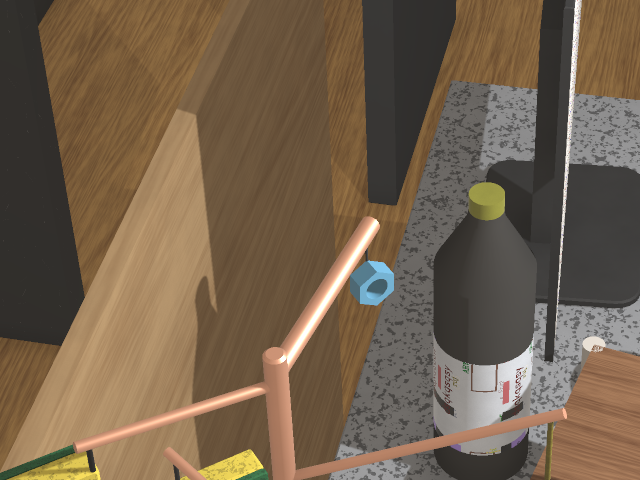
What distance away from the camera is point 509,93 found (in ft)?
6.964

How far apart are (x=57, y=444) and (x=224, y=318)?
1.558ft

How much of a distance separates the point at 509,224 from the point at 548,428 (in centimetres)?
44.3

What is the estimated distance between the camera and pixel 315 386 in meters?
2.370

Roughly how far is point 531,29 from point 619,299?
6.150 feet

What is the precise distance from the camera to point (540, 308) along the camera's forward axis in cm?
184.9

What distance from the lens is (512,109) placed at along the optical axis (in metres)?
2.099

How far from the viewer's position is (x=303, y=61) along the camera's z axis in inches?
81.43

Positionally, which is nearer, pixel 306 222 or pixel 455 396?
pixel 455 396

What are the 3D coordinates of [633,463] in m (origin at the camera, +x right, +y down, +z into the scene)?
(0.253, 0.181, 1.474)

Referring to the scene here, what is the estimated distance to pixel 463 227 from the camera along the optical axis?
1.523 metres

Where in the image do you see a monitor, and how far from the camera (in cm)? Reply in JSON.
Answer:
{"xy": [590, 197], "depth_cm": 196.0}

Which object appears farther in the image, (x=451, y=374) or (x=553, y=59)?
(x=553, y=59)

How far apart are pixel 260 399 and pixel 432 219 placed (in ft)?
0.974

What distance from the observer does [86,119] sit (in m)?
3.484

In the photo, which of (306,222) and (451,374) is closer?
(451,374)

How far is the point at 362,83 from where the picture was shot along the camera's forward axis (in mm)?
3534

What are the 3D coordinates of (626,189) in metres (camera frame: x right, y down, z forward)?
(0.330, -0.054, 1.968)

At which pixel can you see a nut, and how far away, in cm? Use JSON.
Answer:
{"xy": [371, 282], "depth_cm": 119.2}
